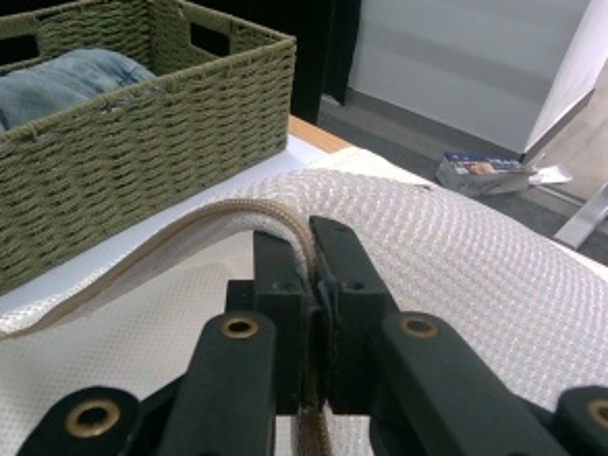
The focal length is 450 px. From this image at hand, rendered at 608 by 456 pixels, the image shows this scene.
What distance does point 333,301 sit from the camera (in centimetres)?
8.0

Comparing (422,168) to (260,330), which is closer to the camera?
(260,330)

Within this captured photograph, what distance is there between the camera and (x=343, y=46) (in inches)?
66.97

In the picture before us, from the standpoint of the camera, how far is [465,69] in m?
1.530

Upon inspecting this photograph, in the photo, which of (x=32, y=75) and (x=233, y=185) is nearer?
(x=32, y=75)

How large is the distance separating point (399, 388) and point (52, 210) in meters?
0.318

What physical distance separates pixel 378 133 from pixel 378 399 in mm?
1709

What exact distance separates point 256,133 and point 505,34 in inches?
50.07

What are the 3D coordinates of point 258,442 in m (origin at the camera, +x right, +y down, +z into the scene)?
(-0.005, 0.024, 0.050)

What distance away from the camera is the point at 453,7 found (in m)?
1.455

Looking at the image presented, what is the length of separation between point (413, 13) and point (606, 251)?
0.945 meters

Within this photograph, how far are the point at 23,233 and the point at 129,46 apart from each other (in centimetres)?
33.5

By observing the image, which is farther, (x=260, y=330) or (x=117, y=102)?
(x=117, y=102)

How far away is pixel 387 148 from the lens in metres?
1.658

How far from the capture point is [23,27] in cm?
44.9

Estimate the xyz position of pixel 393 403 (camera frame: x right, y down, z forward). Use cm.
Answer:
(1.3, 2.7, 7.0)

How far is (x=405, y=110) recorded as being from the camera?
172.9 cm

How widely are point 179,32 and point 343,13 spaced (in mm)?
1259

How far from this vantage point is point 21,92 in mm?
347

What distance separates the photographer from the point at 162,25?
21.03 inches

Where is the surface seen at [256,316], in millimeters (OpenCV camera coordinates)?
(-8, 14, 74)

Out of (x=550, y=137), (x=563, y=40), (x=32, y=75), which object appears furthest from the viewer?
(x=550, y=137)

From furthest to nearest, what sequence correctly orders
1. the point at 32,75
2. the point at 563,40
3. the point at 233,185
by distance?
the point at 563,40, the point at 233,185, the point at 32,75
